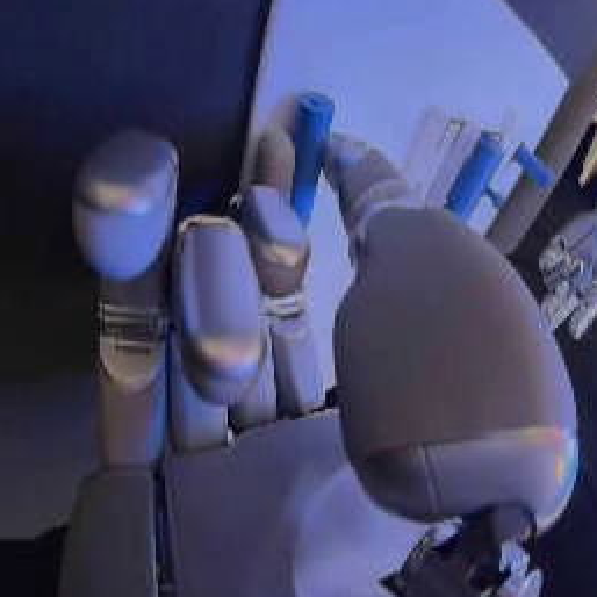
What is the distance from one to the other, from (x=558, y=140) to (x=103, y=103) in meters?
0.595

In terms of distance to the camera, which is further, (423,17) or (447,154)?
(447,154)

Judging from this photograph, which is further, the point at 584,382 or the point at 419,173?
the point at 584,382

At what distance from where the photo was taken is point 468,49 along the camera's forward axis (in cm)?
14.3

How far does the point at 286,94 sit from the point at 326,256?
0.104 m

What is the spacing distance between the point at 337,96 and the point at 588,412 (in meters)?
1.376

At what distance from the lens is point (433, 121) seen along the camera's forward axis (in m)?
0.168

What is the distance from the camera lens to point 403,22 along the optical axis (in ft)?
0.371

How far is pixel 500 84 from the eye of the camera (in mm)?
182

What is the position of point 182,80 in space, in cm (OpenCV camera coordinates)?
(-4.1, -5.8, 9.2)

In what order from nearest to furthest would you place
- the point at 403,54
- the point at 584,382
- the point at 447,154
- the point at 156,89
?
the point at 156,89
the point at 403,54
the point at 447,154
the point at 584,382

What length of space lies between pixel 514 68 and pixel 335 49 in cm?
17.9

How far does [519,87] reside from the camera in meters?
0.198

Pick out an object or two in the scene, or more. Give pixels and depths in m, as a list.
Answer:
- short blue peg (312, 142): 0.117 m

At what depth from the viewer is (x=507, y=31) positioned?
14.8 centimetres

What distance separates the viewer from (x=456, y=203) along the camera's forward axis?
0.206 meters

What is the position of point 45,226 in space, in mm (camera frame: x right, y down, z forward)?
(-99, -18, 99)

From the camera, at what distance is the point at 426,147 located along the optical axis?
17.6cm
